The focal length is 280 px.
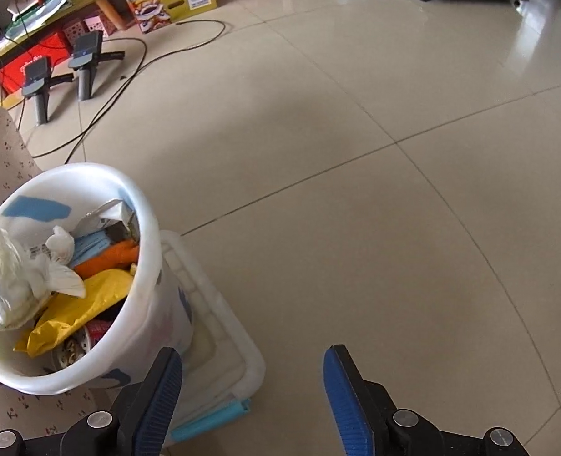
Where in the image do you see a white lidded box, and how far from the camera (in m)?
[226,343], 0.351 m

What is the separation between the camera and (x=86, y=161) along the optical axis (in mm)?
670

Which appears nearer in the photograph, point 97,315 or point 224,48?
point 97,315

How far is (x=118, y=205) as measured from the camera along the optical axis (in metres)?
0.27

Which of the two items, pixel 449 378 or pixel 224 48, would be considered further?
pixel 224 48

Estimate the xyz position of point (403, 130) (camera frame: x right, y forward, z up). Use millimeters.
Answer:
(280, 686, 224)

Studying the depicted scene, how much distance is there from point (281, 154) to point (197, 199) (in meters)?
0.19

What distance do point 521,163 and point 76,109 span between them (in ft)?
3.97

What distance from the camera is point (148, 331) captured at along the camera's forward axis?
21.1 cm

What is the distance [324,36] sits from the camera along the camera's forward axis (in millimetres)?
882

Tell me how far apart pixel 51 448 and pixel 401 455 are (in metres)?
0.09

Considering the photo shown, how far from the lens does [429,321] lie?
19.28 inches

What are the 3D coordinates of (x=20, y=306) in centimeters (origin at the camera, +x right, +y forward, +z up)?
(-19.8, 18.6, -5.5)

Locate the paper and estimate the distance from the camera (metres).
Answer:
(12, 271), 0.187 metres

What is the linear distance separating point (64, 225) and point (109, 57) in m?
0.76

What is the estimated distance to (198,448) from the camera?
385 mm

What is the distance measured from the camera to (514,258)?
541mm

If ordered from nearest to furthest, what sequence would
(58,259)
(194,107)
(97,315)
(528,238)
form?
1. (97,315)
2. (58,259)
3. (528,238)
4. (194,107)

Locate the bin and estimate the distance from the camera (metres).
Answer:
(158,302), 0.218 metres

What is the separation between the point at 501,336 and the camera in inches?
18.57
